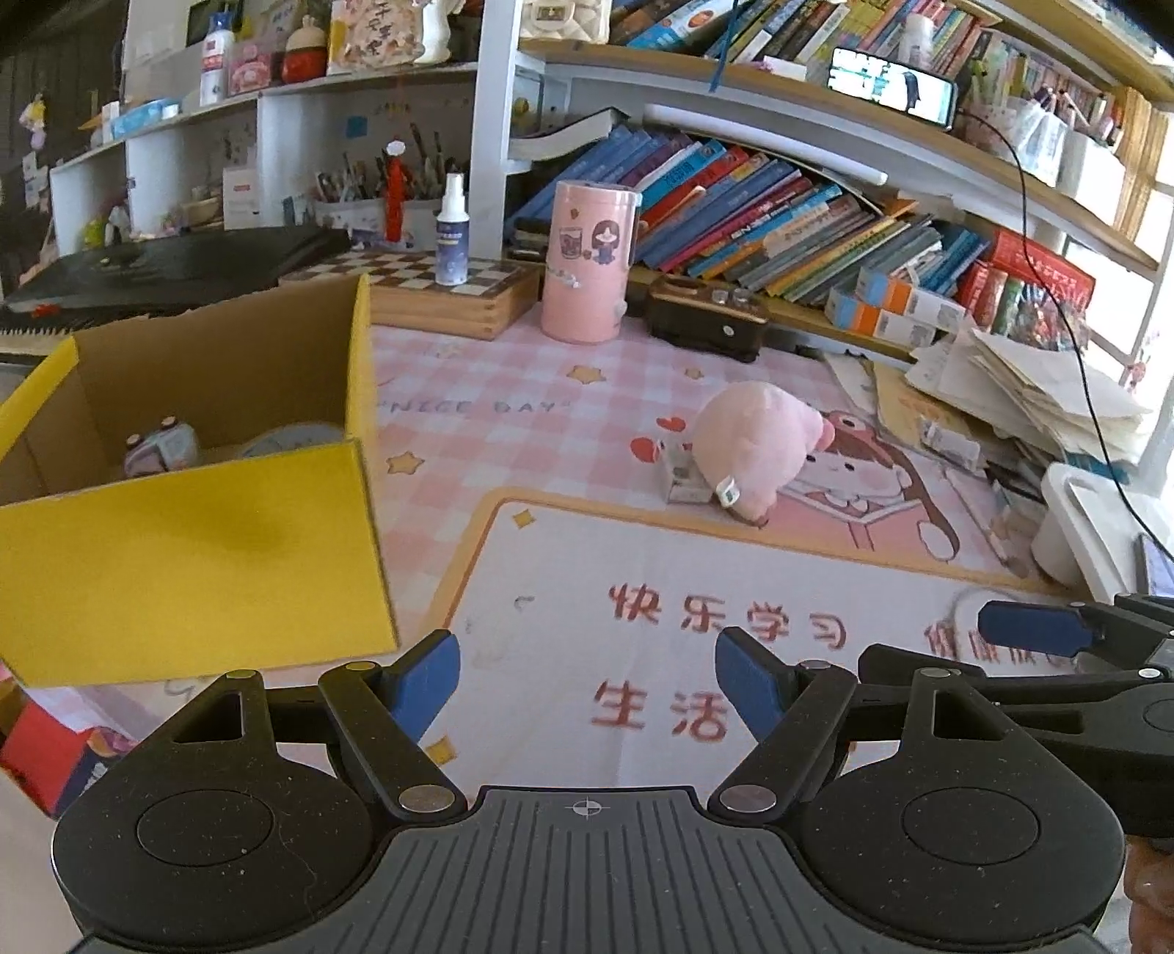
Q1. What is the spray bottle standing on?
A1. The spray bottle is on a wooden box with a checkered top.

Q2. Width across the pink plush toy located at [756, 445], please. Give it in centimeters. Tell me briefly.
A2. roughly 7.3 cm

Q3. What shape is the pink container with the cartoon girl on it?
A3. A cylinder.

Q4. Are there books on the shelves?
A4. Yes, many books.

